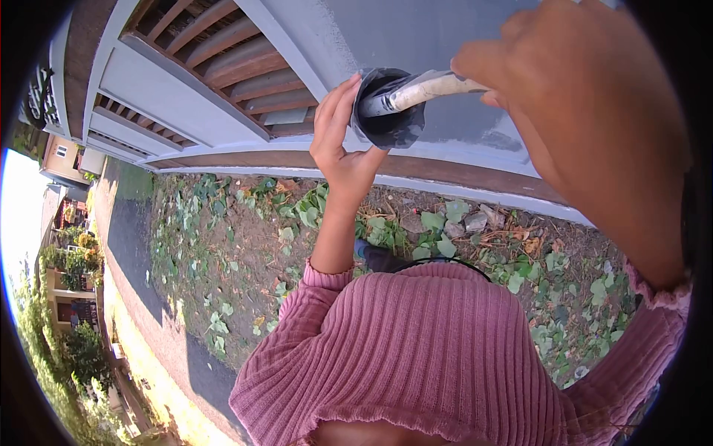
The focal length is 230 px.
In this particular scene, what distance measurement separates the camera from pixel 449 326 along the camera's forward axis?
0.186m

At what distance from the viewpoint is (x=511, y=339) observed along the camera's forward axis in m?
0.154

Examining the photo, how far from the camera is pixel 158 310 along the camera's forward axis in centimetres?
196.6

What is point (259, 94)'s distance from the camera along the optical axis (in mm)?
603

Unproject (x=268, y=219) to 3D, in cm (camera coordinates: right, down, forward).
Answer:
(-58.6, -3.6, 154.9)

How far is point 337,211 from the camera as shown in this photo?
0.857 feet

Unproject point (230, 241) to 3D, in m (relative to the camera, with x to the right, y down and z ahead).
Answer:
(-0.972, 0.138, 1.664)

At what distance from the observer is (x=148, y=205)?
2264 millimetres

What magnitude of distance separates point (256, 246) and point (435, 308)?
5.166 feet

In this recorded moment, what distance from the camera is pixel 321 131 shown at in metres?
0.196

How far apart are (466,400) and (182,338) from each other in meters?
2.750

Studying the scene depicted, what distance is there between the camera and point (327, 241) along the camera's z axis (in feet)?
0.968

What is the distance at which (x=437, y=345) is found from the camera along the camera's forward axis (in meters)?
0.169

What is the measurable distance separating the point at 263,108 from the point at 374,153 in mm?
681

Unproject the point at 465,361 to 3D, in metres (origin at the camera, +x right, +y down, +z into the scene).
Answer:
(0.095, 0.114, 0.148)
